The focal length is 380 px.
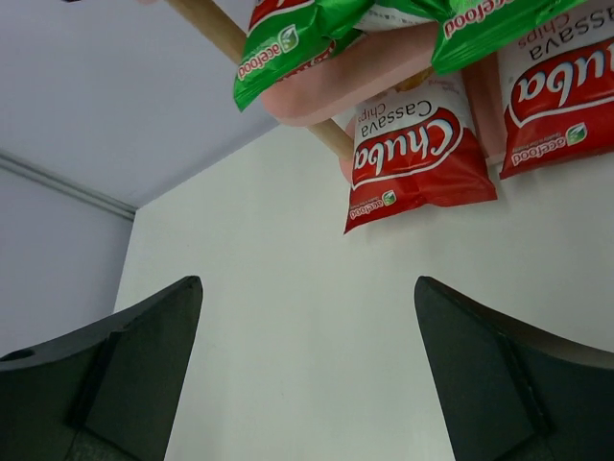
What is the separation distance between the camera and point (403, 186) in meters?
0.406

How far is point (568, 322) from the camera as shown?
1.093 feet

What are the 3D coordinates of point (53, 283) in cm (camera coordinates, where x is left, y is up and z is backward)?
(57.3, -10.9, -82.7)

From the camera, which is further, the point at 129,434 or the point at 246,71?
the point at 246,71

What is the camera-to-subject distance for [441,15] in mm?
235

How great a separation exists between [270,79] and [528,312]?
0.315 meters

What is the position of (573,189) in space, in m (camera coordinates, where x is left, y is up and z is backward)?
(-0.261, 0.045, -0.370)

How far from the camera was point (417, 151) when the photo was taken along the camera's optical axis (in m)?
0.393

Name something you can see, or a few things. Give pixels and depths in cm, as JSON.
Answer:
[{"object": "pink board", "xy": [355, 82], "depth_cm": 33.4}, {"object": "wooden post", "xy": [216, 24], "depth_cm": 35.9}, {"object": "red bags", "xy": [417, 154], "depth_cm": 39.4}]

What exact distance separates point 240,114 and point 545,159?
55.0 centimetres

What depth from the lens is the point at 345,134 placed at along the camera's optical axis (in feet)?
1.687

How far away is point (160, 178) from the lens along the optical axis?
0.900 meters

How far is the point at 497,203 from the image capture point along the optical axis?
0.411 m

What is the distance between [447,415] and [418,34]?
29.1 cm

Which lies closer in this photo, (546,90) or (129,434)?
(129,434)

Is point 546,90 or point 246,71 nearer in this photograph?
point 246,71

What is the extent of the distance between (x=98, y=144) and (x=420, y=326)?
84.5 centimetres

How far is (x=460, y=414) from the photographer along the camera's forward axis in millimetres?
106
